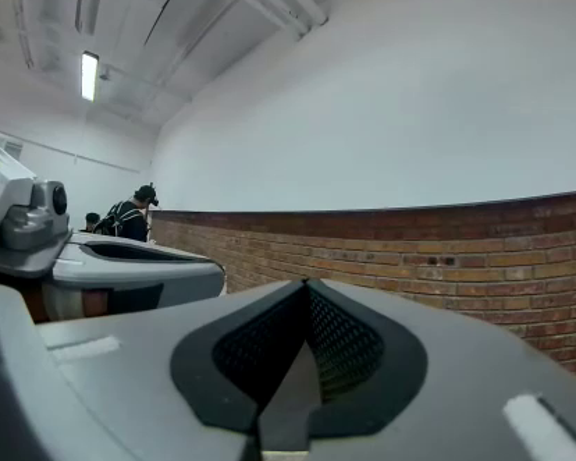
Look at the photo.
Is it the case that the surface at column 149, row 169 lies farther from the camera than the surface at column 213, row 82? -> Yes
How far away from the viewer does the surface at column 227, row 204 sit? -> 165 cm
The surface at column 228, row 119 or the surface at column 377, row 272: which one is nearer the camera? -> The surface at column 377, row 272
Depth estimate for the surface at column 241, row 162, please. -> 156 cm
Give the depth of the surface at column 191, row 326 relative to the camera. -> 7 cm
